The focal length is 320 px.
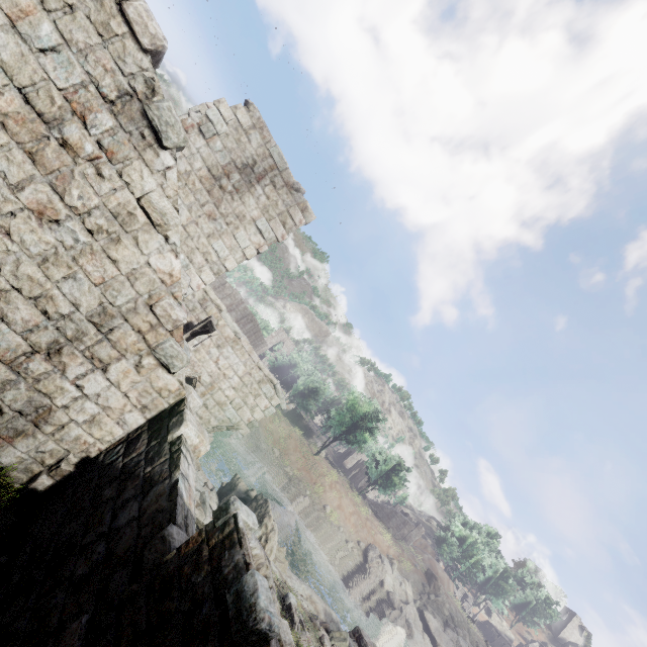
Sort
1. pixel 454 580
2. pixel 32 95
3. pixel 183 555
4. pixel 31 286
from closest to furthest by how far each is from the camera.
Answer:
pixel 183 555 < pixel 32 95 < pixel 31 286 < pixel 454 580

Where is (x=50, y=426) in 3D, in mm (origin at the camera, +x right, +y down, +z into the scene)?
(-5145, 1930, 6086)

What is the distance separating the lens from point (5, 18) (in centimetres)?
447

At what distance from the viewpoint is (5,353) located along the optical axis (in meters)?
5.47

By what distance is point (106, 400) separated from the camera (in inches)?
252

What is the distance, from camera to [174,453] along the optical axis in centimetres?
552

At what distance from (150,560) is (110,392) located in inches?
143

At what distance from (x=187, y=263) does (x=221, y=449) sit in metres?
22.4

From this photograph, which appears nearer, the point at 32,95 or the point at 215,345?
the point at 32,95

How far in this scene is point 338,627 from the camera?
1641 cm

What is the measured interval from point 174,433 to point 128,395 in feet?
4.86

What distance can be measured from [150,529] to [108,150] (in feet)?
19.1

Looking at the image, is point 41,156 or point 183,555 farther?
point 41,156

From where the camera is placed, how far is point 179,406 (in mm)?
6777

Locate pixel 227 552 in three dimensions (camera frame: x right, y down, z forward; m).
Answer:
(-0.94, 2.26, 3.19)

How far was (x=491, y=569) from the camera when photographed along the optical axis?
78.6 metres

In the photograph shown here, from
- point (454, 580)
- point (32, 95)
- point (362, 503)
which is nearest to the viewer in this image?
point (32, 95)

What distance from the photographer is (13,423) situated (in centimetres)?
581

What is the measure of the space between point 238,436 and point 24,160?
3349cm

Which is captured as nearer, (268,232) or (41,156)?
(41,156)

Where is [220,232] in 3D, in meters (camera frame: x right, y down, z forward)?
(-3.43, -3.06, 10.80)

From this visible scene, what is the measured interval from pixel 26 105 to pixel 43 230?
1.79 metres

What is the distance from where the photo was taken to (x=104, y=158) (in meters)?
5.33
